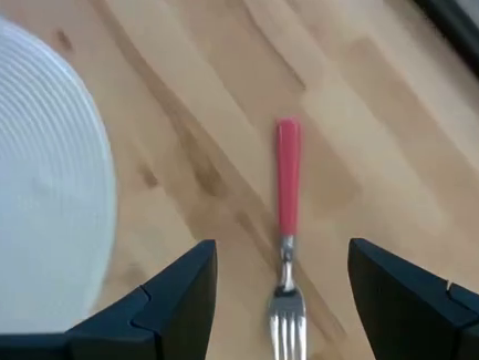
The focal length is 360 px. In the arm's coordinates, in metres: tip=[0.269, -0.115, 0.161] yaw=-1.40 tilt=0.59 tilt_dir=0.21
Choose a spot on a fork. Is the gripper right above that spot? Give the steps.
Fork: at (285, 238)
Spot straight below the gripper: (276, 272)
Error right in the picture ≈ 0.007 m
Error up in the picture ≈ 0.025 m
Picture right, in the arm's axes = (cos(yaw), sin(yaw)) = (cos(-1.40), sin(-1.40)) = (0.170, -0.985)
Picture up, in the arm's axes = (-sin(yaw), cos(yaw)) = (0.985, 0.170)
Move = error right · picture right + error up · picture up = 0.007 · (0.170, -0.985) + 0.025 · (0.985, 0.170) = (0.026, -0.003) m
Goal = tip + move = (0.269, -0.115) + (0.026, -0.003) = (0.295, -0.118) m
Distance to move = √(0.026² + (-0.003)²) = 0.026 m
Lined up (within 0.02 m)? 0.026 ≥ 0.02, so no
